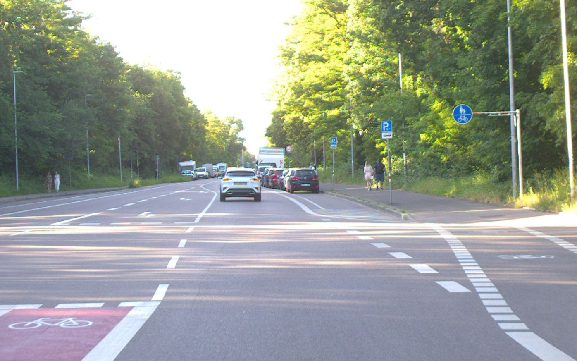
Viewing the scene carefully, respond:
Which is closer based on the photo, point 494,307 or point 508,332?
point 508,332

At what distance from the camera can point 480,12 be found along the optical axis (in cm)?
4934

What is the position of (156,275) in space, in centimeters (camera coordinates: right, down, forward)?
(-179, 127, 1918)

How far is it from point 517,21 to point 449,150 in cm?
2197

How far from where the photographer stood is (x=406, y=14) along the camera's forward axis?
5358 centimetres

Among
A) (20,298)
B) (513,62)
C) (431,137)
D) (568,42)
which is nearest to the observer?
(20,298)

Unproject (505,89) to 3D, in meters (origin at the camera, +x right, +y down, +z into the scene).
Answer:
(7.99, -3.30, 51.99)

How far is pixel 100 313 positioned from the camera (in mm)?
14356

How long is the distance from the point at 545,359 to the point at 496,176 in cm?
4828

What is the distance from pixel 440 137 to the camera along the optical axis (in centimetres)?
7252

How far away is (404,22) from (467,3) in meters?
5.57

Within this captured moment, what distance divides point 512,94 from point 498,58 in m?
1.35

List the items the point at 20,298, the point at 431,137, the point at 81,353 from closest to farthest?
the point at 81,353, the point at 20,298, the point at 431,137

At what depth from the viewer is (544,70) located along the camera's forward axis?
4942cm

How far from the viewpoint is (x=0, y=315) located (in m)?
14.2

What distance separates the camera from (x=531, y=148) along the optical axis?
49.9m

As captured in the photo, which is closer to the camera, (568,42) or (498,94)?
(568,42)

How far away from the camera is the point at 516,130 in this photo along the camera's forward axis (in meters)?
53.4

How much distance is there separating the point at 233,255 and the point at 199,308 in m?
8.31

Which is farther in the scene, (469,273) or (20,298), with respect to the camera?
(469,273)

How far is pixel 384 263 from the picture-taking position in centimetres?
2059

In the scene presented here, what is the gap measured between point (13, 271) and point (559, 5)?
2849cm

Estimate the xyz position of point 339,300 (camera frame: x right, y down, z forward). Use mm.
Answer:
(556, 1297, 15496)
